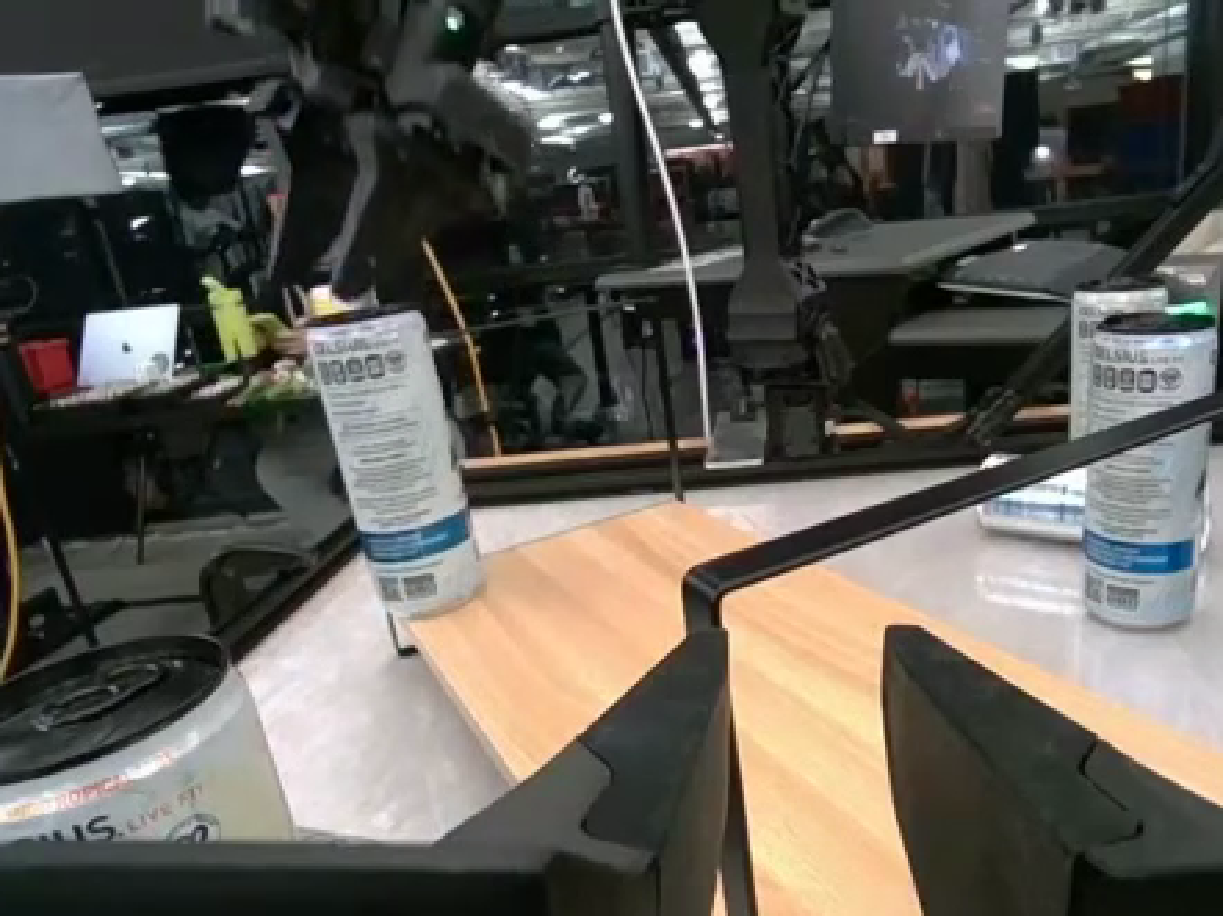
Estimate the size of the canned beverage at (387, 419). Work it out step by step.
Physical span: about 15.4 cm
Edge pixels: (361, 314), (436, 612)
Span in the image = sqrt((436 - 361)^2 + (612 - 314)^2) = 307 px
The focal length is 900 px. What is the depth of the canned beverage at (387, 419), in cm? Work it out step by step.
Depth = focal length * physical span / span in the image = 900 * 15.4 / 307 = 45.1 cm
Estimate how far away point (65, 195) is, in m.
3.20
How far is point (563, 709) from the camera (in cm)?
36.2
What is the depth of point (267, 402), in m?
2.10
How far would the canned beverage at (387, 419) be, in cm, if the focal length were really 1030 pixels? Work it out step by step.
Depth = focal length * physical span / span in the image = 1030 * 15.4 / 307 = 51.7 cm
